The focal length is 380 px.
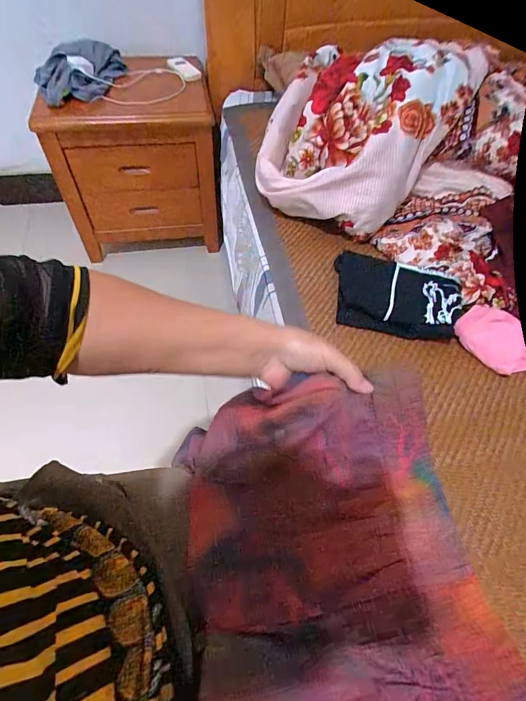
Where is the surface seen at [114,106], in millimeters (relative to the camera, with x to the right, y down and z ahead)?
(-419, -686, 1078)

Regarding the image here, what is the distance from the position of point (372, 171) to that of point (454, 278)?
245mm

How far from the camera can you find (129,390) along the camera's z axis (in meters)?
0.825

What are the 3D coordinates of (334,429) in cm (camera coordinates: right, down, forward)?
(6.8, 7.6, 36.4)

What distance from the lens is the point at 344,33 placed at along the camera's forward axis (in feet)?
3.400

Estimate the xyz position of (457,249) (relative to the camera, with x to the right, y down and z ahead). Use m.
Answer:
(0.361, -0.187, 0.711)

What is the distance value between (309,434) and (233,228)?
716 millimetres

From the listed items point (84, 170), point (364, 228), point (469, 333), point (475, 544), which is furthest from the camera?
point (84, 170)

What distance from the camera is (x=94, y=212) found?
1.394 meters

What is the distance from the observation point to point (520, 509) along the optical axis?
0.510 metres

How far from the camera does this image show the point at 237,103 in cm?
109.3

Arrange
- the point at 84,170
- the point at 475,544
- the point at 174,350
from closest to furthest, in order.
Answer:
1. the point at 174,350
2. the point at 475,544
3. the point at 84,170

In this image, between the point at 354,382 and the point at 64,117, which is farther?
the point at 64,117

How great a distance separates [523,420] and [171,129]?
112.5cm

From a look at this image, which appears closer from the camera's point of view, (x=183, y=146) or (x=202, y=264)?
(x=183, y=146)

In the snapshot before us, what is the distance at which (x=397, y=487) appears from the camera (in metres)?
0.348

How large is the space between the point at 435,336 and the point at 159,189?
1.040m

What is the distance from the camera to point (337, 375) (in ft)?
1.200

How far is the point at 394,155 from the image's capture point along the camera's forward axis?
2.234ft

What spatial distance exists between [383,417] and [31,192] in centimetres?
191.2

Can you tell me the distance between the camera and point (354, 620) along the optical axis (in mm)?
330

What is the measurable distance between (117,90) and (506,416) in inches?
50.80

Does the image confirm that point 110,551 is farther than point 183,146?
No
